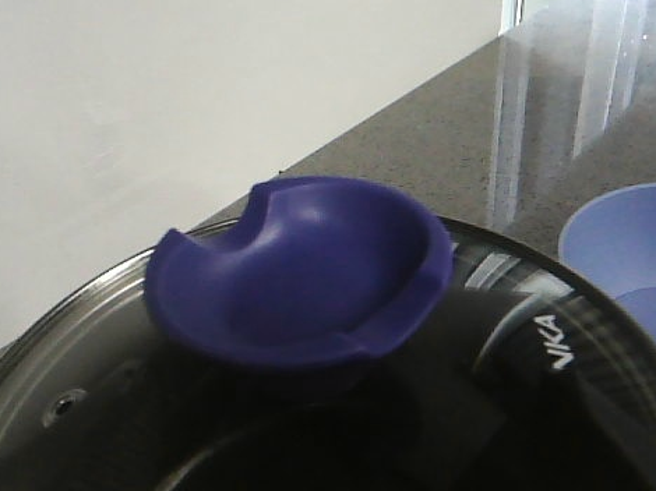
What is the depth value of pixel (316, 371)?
About 4.7 in
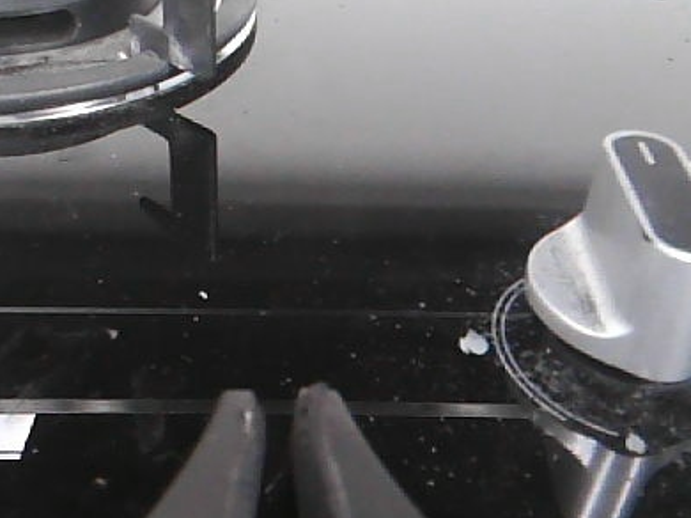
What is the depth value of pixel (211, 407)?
About 6.8 in
